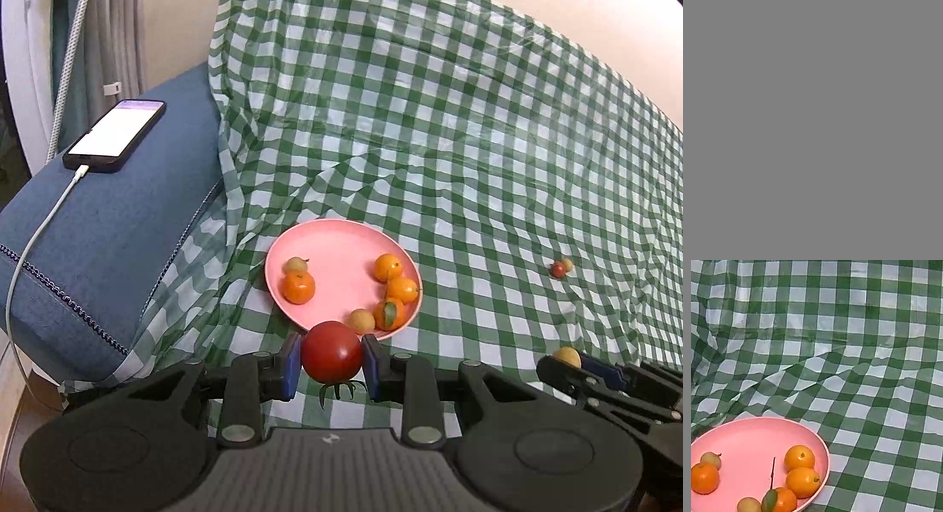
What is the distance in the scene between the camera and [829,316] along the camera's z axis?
2.299 feet

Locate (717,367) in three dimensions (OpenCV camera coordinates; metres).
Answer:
(-0.196, -0.041, 0.660)

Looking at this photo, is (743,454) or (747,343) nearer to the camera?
(743,454)

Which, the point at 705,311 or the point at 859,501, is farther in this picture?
the point at 705,311

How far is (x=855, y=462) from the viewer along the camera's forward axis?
442 millimetres

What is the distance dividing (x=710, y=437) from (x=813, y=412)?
16.6cm

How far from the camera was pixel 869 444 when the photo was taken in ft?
1.564

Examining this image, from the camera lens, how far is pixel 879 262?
2.184ft

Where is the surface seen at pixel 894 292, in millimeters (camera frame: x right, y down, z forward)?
(156, -195, 670)

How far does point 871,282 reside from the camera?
2.218 ft

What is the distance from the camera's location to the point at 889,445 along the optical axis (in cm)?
46.8

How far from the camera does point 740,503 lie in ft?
1.182

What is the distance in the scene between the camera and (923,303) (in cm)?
65.8

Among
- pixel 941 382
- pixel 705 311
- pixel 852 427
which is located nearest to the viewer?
pixel 852 427

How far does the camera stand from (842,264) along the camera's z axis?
2.234 feet

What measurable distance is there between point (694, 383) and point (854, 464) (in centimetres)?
35.3

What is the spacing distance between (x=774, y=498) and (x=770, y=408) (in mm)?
224

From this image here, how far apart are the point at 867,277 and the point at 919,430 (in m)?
0.347

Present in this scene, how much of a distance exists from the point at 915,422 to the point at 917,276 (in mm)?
325

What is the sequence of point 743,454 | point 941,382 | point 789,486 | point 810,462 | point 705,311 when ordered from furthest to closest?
point 705,311
point 941,382
point 743,454
point 810,462
point 789,486

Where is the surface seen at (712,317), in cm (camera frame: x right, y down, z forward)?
(-21.3, -14.7, 67.2)

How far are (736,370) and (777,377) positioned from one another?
10.2cm

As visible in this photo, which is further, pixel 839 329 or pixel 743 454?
pixel 839 329
